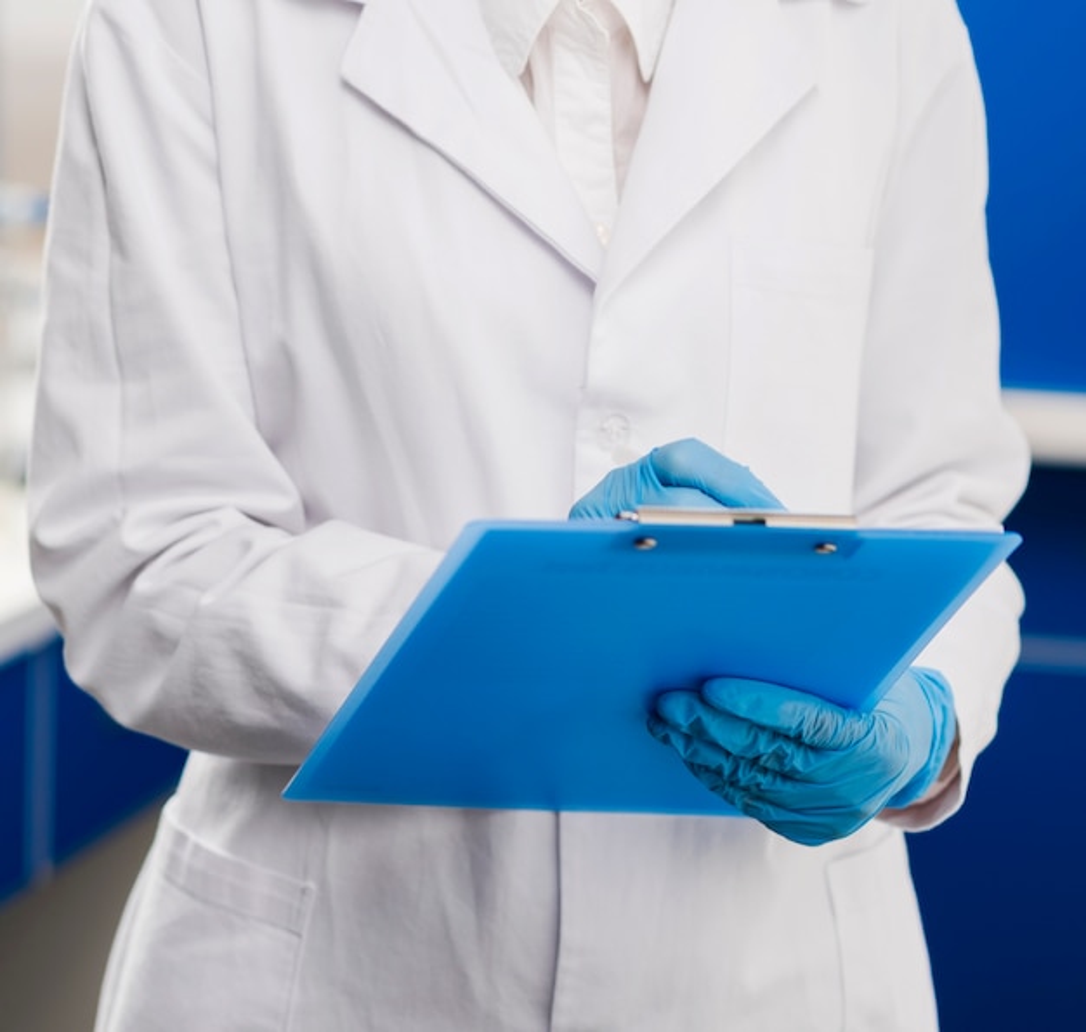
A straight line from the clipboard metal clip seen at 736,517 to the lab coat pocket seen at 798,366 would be 0.3 meters long.
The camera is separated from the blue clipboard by 1.1 meters.
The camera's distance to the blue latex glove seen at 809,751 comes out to 1.2 meters.
